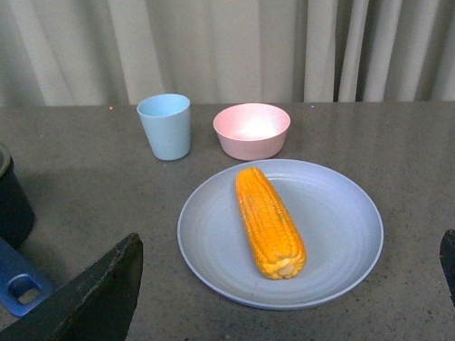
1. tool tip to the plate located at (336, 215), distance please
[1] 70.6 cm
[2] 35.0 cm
2
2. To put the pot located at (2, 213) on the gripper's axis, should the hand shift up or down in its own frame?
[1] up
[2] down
2
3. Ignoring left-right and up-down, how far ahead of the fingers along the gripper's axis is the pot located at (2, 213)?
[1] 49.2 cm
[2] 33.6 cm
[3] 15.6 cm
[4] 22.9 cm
4
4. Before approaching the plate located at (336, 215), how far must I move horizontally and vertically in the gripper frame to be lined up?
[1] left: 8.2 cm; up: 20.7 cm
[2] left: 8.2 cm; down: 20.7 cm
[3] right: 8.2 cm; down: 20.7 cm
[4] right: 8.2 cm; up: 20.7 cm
3
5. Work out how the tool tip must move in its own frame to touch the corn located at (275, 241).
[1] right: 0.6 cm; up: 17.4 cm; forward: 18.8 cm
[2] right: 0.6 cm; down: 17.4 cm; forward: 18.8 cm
2
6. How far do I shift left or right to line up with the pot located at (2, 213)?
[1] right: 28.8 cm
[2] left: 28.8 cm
2
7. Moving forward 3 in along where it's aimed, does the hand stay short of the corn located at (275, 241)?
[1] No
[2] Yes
2
